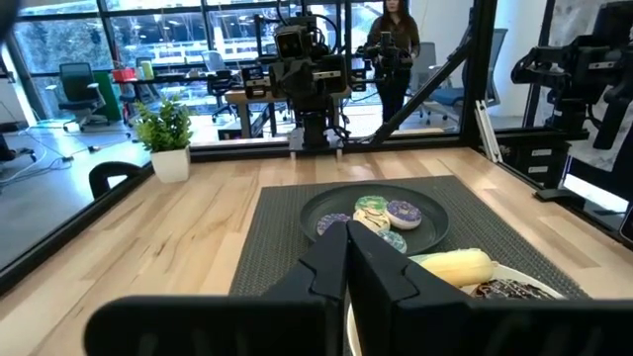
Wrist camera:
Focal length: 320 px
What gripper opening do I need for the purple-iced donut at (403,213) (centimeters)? 4.6 cm
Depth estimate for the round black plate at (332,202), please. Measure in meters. 0.490 m
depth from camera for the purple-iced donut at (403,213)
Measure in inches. 16.9 in
